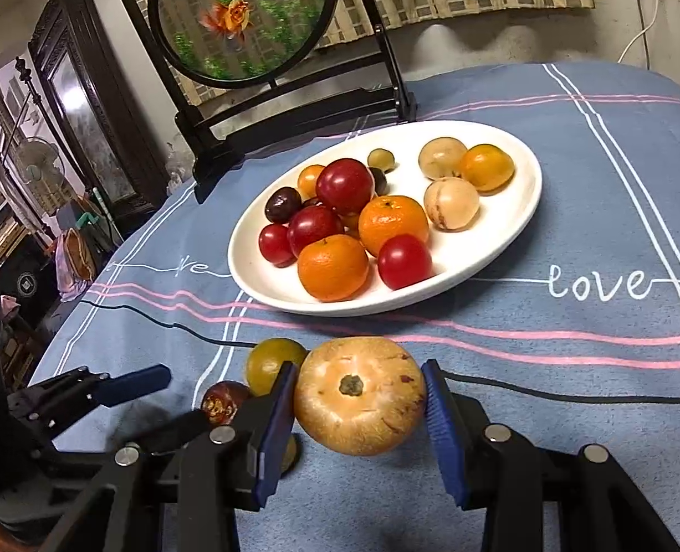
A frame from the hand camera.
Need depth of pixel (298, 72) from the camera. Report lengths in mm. 983 mm
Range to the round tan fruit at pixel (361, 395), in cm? 9.9 cm
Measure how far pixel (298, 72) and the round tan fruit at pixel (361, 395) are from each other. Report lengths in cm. 114.6 cm
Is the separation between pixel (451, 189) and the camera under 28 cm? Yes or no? yes
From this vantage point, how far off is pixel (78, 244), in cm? 150.7 cm
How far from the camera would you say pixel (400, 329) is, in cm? 19.1 cm
